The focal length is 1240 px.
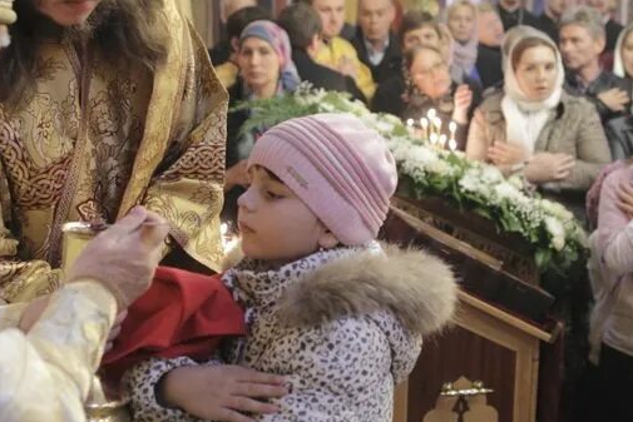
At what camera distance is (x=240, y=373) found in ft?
6.40

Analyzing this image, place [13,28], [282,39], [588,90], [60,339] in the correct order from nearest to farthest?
[60,339], [13,28], [282,39], [588,90]

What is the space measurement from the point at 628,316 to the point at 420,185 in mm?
1082

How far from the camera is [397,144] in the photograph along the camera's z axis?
3.81m

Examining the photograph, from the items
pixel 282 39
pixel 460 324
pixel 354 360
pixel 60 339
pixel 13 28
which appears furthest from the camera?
pixel 282 39

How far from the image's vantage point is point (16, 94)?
7.53ft

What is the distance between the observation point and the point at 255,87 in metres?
5.15

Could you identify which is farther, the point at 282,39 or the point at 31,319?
the point at 282,39

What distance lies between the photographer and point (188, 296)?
1.96 meters

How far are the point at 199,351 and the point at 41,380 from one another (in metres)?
0.61

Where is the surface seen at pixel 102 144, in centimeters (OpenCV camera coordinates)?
(-42, -13, 242)

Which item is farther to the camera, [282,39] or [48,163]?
[282,39]

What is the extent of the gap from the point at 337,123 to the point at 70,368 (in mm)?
753

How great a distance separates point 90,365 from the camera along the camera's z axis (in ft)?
5.04

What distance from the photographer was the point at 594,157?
5.21 meters

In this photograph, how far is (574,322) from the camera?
4.87m

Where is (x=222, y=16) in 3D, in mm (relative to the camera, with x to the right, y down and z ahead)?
(-719, -1485, 9412)

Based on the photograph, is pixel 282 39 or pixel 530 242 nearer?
pixel 530 242

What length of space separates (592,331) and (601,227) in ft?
1.23

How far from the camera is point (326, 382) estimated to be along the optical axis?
194 centimetres

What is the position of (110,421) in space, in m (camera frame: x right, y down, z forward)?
(-0.32, 0.33, 1.93)

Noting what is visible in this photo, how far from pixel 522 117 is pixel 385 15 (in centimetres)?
275

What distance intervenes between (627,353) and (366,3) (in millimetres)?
4044
